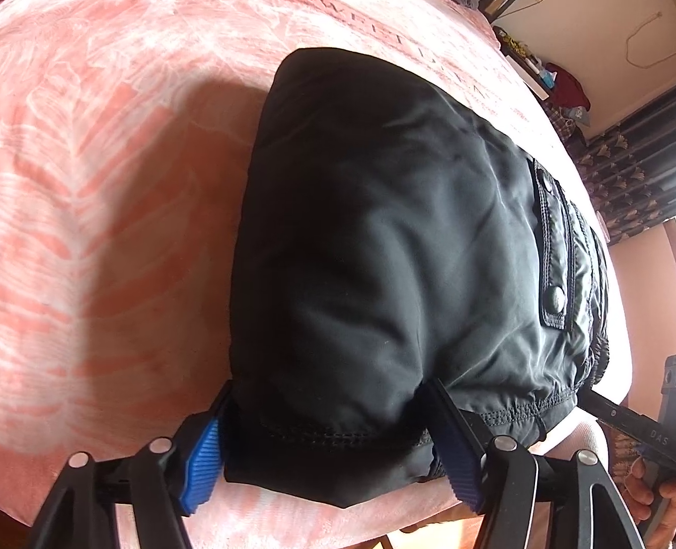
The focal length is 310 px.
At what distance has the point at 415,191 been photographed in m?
0.116

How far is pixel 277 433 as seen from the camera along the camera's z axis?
8.2 centimetres

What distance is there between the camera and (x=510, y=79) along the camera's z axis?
69.1 centimetres

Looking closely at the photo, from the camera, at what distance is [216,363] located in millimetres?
132

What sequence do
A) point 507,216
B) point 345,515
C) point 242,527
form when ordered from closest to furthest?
1. point 242,527
2. point 345,515
3. point 507,216

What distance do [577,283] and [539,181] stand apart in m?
0.078

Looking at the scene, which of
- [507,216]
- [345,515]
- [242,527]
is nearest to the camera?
[242,527]

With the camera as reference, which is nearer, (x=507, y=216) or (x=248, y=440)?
(x=248, y=440)

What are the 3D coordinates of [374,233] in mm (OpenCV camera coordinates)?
(12, -14, 103)

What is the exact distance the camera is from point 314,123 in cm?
12.7

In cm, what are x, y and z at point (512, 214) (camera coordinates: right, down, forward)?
(9.6, -3.5, 14.8)

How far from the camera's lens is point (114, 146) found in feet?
0.456

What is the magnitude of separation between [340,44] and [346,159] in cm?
28.0

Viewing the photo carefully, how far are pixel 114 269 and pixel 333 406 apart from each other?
123mm

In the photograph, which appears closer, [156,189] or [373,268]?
[373,268]

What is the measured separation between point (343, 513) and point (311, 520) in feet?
0.055

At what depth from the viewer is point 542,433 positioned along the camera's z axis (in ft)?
0.466

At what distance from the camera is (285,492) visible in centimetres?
8.3

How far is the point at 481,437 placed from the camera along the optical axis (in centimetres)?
7.1

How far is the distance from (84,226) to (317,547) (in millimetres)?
203

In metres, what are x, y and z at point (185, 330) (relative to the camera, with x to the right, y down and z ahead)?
(-0.072, 0.026, 0.131)

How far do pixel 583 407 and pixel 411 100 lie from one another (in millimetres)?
279

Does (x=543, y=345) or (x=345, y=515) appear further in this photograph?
(x=543, y=345)
